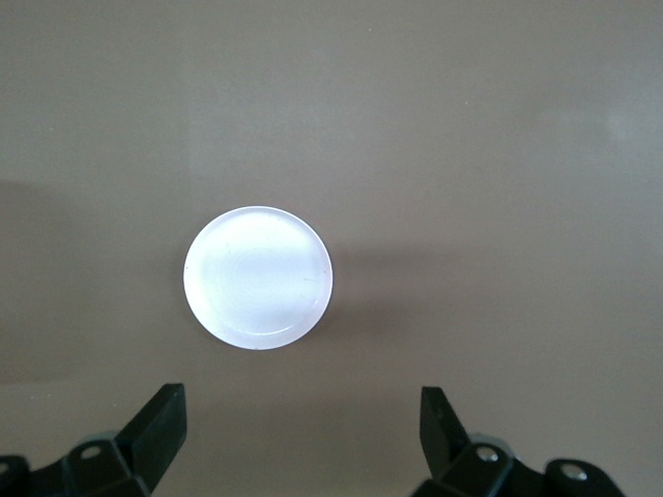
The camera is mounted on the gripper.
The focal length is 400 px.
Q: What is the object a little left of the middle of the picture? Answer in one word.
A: Plate
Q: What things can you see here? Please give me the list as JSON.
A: ["white plate", "greyish-brown surface", "left black gripper finger", "right black gripper finger"]
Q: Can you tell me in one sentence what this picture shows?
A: A round white plate lies on a plain greyish-brown surface, with two black gripper fingers reaching in from the bottom corners.
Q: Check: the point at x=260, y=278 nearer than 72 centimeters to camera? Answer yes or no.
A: Yes
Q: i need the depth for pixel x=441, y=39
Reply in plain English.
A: About 49.4 centimeters.
